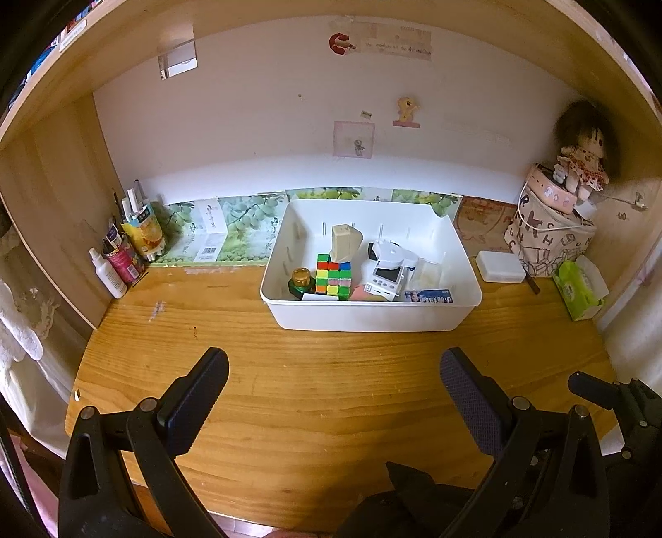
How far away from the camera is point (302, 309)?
331 millimetres

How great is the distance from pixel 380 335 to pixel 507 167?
17.49 inches

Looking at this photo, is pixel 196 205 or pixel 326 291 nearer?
pixel 326 291

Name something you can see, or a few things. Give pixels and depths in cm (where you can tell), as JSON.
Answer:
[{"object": "green tissue pack", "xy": [579, 290]}, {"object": "screen", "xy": [386, 273], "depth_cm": 42.0}, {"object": "white bin", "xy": [364, 317], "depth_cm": 34.1}, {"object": "beige block", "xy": [346, 244], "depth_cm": 37.5}, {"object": "doll", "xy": [579, 162]}, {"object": "blue card", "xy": [430, 297]}]

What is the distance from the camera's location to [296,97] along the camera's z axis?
34.6 cm

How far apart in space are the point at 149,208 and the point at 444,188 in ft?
2.08

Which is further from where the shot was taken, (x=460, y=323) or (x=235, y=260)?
(x=235, y=260)

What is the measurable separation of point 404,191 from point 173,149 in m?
0.48

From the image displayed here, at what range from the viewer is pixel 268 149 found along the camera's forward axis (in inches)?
16.41

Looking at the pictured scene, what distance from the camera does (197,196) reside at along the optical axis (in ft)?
1.58

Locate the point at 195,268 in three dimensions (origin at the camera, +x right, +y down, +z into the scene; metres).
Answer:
(-0.287, -0.017, 0.483)

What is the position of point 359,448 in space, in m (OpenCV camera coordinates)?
(0.035, 0.216, 0.267)

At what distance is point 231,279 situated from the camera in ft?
1.51

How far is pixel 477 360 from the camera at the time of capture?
339mm

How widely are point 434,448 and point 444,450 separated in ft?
0.05

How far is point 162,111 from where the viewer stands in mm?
329

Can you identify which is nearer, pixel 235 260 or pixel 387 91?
pixel 387 91

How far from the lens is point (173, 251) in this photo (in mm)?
522
